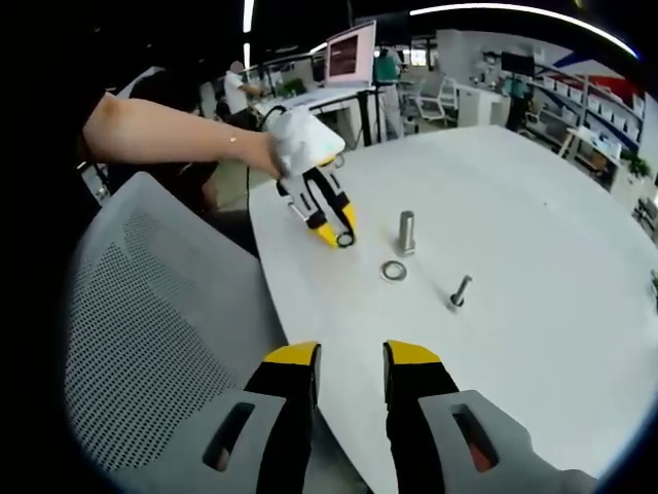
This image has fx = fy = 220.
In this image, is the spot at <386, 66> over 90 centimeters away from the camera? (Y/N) Y
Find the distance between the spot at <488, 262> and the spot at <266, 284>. about 35.3 centimeters
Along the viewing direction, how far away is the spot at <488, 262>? about 27.7 centimeters
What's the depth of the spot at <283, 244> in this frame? about 36.5 centimeters
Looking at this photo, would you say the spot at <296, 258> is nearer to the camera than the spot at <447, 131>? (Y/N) Y
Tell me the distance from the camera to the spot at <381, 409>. about 17.4 centimeters
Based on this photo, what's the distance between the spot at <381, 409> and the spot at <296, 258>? about 24.7 centimeters
